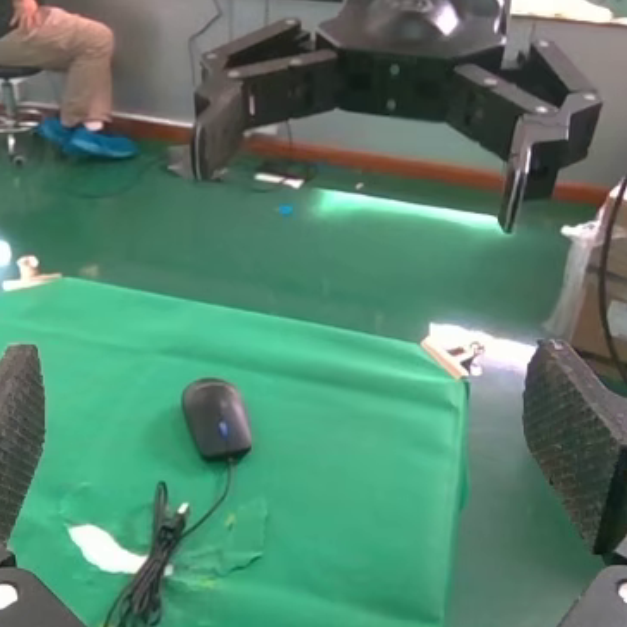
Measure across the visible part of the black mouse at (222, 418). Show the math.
Physical size ~ 6.0 cm
Edge pixels: (188, 430), (247, 410)
Size in the image = sqrt((247 - 188)**2 + (430 - 410)**2) = 62 px
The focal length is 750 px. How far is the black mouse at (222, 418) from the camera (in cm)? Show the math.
Distance from the camera = focal length * physical size / size in the image = 750 * 6.0 / 62 = 72.6 cm
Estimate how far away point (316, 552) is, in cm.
63.1
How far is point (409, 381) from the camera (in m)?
0.826
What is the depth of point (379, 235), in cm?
280.1
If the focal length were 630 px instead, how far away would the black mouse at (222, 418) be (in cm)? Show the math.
Distance from the camera = focal length * physical size / size in the image = 630 * 6.0 / 62 = 61.0 cm
